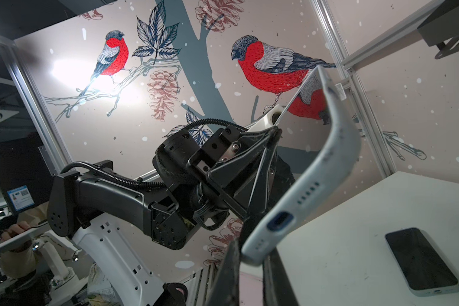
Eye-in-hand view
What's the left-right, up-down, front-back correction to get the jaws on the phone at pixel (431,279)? right: 0.307 metres, then down: 0.276 metres, then forward: 0.149 metres
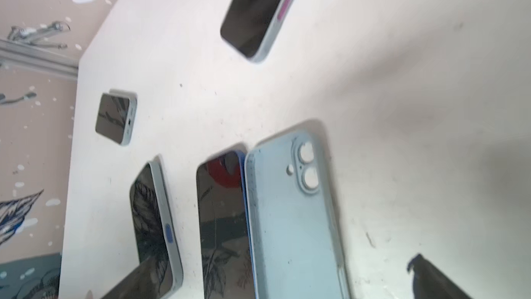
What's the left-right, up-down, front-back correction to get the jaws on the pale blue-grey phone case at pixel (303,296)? right: 0.012 metres, then down: 0.091 metres, then forward: 0.049 metres
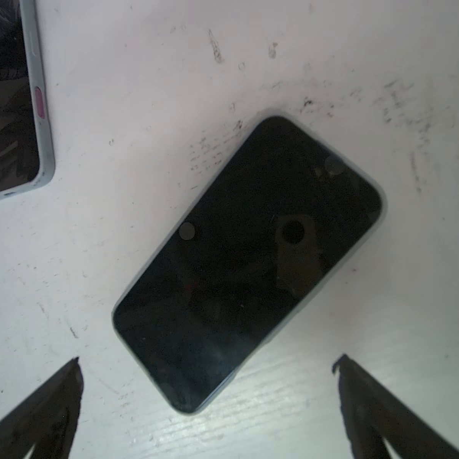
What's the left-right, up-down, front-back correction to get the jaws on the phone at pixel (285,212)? right: 0.036 metres, then up: 0.036 metres, then forward: 0.055 metres
